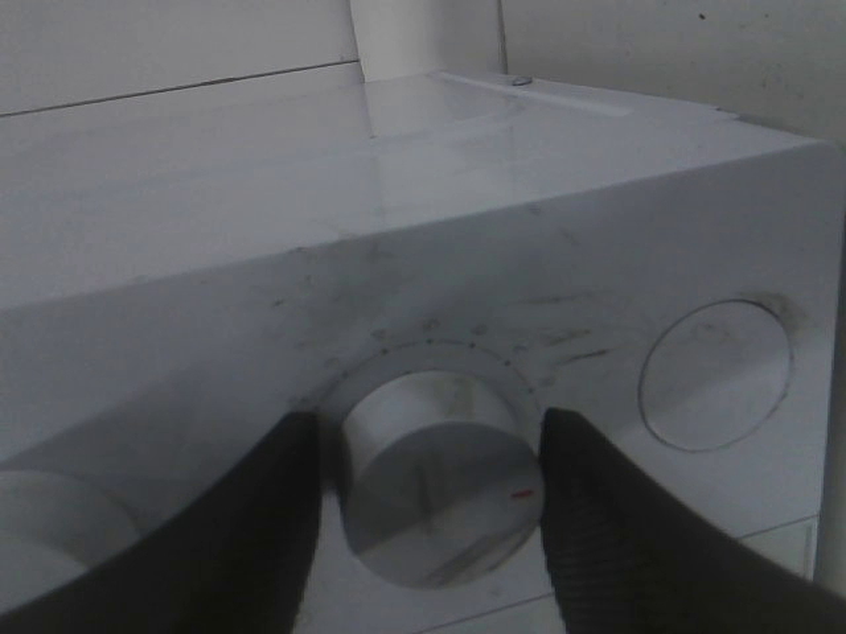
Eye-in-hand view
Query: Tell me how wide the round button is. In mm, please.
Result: 35mm
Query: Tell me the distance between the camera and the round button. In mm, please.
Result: 139mm
